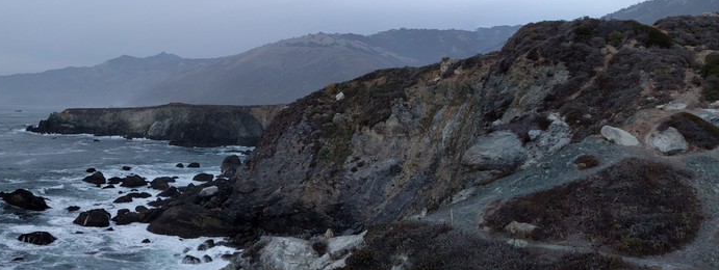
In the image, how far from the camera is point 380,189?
1372 inches

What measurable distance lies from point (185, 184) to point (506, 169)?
118ft

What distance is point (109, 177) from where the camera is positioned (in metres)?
53.4

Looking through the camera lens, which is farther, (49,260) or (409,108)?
(409,108)

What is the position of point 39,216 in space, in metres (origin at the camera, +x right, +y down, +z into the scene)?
(-20.03, 5.11, 37.02)

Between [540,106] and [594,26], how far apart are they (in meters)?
8.37

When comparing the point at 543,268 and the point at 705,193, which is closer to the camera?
the point at 543,268

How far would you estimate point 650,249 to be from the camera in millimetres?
12438

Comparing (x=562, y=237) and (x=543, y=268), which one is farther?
(x=562, y=237)

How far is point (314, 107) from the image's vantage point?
4476 centimetres

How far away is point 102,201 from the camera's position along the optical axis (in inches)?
1667

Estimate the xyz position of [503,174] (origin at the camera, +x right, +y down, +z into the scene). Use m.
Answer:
(5.31, 1.48, 20.80)

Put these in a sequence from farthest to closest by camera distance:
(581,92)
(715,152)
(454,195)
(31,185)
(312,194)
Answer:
(31,185), (312,194), (581,92), (454,195), (715,152)

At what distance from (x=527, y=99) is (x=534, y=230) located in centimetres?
1403

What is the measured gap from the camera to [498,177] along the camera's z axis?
20683 millimetres

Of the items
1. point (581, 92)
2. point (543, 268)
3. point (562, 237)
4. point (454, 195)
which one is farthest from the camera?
point (581, 92)

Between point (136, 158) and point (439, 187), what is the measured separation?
4993 centimetres

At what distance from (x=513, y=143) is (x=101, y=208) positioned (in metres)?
29.6

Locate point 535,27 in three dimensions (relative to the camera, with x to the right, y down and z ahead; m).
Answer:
(11.19, -6.84, 35.59)

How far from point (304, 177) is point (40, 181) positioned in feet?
83.4

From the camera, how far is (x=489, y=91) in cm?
3066

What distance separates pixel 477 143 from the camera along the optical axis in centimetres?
2390

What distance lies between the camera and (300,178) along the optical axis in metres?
39.3
